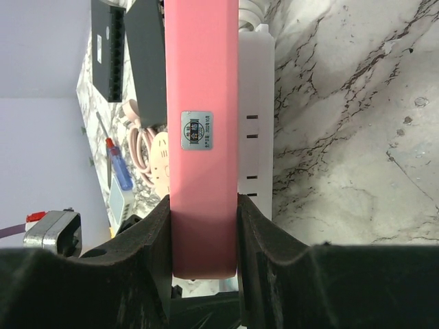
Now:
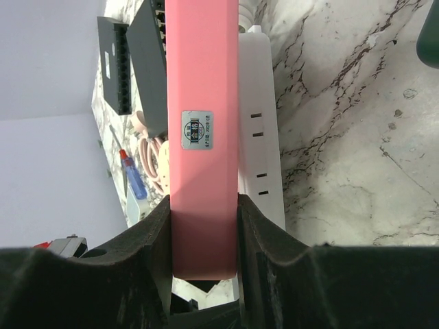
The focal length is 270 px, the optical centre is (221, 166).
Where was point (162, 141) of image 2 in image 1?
[155, 133]
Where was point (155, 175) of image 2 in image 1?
[144, 167]
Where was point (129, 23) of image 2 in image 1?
[126, 7]
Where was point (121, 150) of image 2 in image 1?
[107, 139]
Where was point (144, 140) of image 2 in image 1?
[135, 129]
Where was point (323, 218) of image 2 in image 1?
[321, 219]
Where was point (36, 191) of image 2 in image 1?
[11, 176]
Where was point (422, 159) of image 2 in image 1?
[427, 166]
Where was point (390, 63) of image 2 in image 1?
[404, 71]
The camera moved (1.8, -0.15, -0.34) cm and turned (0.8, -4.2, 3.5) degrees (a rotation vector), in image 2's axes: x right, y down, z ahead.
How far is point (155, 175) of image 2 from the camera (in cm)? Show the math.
In image 1: (144, 167)
Lens distortion: small
With the camera's turn undone = (144, 167) rotated by (-0.8, 4.2, -3.5) degrees = (165, 175)
Disparity in x = 165 − 155 = 10 px
Pixels from centre = 165 − 221 = -56 px
Depth = (focal length × move right − pixels from centre × move ahead) ÷ disparity = (270 × 1.8 − (-56) × (-0.34)) ÷ 10 = (486 − 19.04) ÷ 10 = 466.96 ÷ 10 = 46.7 cm
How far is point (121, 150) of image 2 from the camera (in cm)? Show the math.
In image 1: (107, 139)
Lens distortion: small
With the camera's turn undone = (107, 139) rotated by (-0.8, 4.2, -3.5) degrees = (128, 150)
Disparity in x = 128 − 121 = 7 px, too small to triangulate
Depth by eye ≈ 58.2 cm
